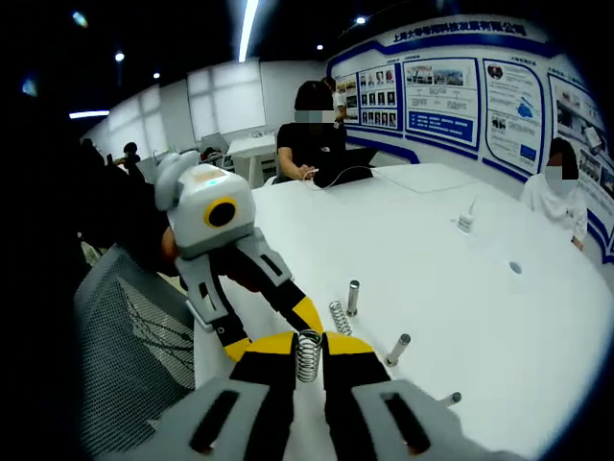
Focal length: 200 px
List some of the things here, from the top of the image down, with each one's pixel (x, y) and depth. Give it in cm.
1. white table: [251, 148]; 185.4 cm
2. black laptop: [335, 169]; 64.8 cm
3. small white bottle: [464, 222]; 37.4 cm
4. metal cylindrical pin: [354, 285]; 22.4 cm
5. metal cylindrical pin: [391, 359]; 18.1 cm

